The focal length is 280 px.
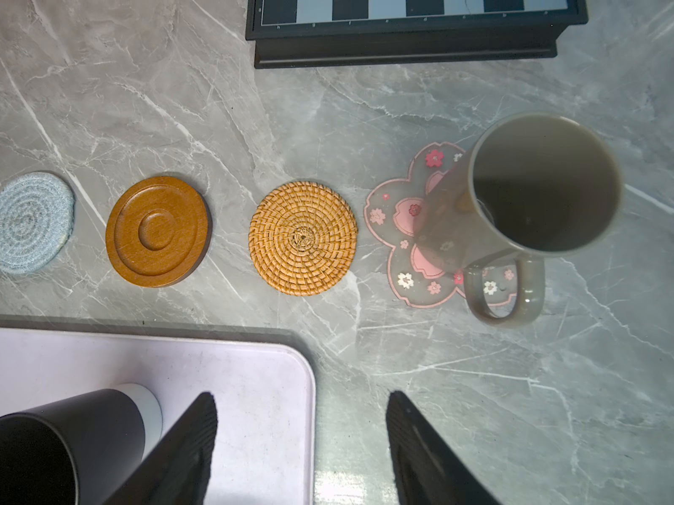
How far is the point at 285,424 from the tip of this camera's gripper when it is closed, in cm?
18.9

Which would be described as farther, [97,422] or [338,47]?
[338,47]

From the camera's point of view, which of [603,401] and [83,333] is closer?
[83,333]

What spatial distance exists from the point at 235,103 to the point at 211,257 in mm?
164

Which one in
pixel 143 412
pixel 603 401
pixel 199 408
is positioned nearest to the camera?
pixel 199 408

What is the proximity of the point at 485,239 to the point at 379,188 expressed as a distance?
0.130 meters

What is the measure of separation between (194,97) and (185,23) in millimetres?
98

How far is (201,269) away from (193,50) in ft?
0.802

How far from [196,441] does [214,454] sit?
0.225 meters

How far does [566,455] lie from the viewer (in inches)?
10.34

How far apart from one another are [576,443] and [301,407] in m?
0.227

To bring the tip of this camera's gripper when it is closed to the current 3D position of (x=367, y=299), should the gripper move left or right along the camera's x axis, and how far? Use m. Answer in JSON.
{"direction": "right", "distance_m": 0.041}

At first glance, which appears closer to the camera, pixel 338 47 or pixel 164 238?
pixel 164 238

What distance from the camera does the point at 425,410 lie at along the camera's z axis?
26.3 cm

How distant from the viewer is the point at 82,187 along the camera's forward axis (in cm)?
28.2

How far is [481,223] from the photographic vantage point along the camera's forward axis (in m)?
0.172

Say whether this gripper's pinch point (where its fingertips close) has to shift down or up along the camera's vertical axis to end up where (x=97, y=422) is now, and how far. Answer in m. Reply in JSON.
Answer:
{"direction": "down", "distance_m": 0.065}

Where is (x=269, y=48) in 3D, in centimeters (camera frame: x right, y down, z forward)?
(-7.3, -20.5, 29.1)

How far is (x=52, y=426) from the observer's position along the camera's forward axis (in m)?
0.156

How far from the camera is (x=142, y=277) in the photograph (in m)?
0.259

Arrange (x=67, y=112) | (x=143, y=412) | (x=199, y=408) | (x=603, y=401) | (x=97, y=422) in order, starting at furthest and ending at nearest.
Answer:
(x=67, y=112)
(x=603, y=401)
(x=143, y=412)
(x=97, y=422)
(x=199, y=408)

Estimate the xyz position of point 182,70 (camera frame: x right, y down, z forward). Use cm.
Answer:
(-18.2, -20.0, 30.6)

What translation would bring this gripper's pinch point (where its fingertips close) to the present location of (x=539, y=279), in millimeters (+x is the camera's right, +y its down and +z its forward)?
(125, -34, 81)

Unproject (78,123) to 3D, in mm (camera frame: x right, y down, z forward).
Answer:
(-304, -142, 293)

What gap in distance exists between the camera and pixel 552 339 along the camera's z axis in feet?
0.906

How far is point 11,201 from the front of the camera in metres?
0.270

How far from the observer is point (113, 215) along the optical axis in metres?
0.267
